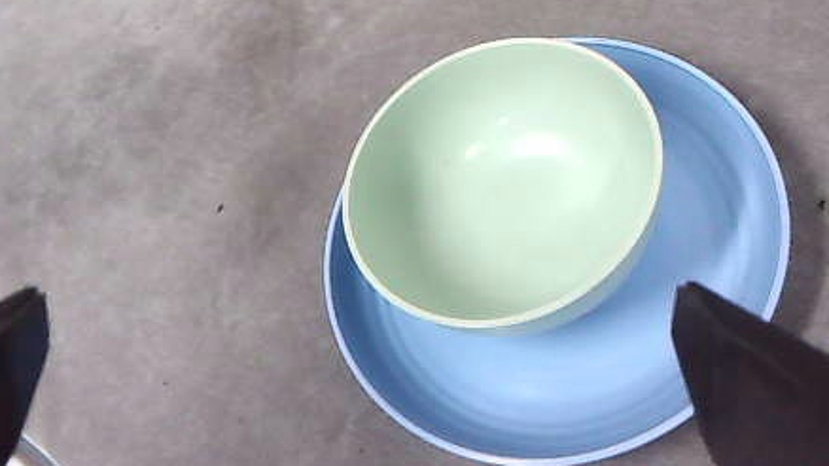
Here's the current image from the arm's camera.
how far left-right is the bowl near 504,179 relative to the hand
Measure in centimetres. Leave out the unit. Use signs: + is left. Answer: -6.9
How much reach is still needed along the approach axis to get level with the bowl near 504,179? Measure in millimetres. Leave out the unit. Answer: 265
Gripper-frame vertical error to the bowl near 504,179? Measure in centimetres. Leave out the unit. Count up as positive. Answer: -10.8
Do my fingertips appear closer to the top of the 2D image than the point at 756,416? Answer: yes
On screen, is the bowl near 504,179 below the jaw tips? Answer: no
